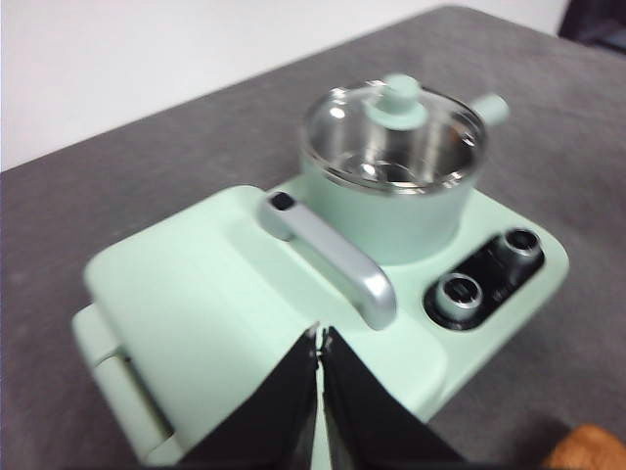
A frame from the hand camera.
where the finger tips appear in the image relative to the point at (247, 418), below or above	above
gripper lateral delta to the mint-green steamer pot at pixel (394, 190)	right 54 mm
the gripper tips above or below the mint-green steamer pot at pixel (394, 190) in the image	below
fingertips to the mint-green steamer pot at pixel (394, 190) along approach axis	215 mm
